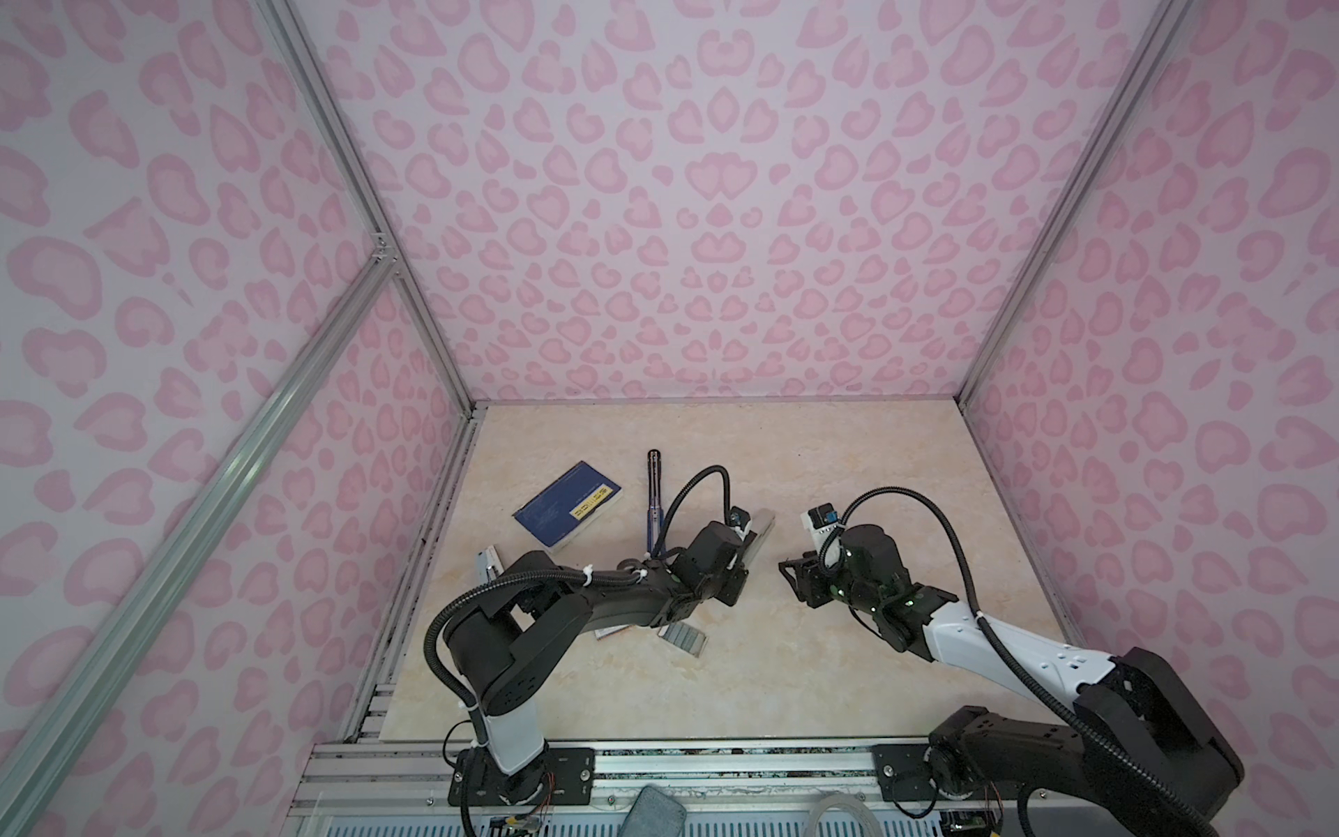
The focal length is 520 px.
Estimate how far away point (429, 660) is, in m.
0.459
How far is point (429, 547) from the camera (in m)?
1.010
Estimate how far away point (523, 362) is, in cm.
117.0
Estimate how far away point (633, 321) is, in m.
1.100
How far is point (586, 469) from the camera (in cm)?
109.6
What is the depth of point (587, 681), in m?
0.839
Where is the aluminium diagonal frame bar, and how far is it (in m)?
(375, 275), 0.876 m
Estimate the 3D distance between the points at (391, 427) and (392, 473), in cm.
8.6
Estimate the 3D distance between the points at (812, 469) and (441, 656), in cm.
77.3
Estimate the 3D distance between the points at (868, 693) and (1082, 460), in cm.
56.0
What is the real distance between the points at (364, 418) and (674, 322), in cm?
60.6
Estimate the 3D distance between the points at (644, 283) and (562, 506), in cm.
47.0
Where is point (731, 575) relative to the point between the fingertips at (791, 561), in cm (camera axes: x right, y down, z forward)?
-10.7, 1.0, -5.7
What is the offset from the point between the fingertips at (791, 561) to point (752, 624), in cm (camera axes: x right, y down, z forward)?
-6.6, 11.1, 1.2
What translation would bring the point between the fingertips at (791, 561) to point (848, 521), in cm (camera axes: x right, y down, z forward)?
6.0, -8.4, -11.5
